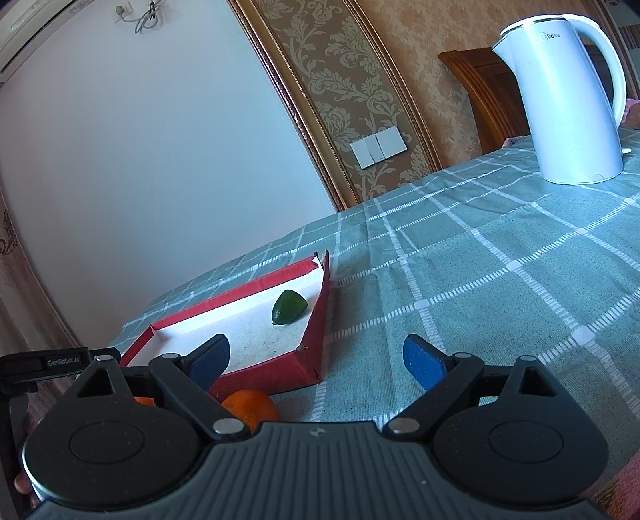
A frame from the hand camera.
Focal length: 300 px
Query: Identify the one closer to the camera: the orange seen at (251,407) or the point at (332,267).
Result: The orange seen at (251,407)
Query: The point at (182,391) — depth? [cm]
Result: 6.9 centimetres
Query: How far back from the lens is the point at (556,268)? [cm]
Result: 18.3 centimetres
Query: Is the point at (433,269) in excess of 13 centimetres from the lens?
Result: Yes
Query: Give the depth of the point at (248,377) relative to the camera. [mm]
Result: 211 millimetres
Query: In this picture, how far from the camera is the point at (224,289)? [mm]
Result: 567 millimetres
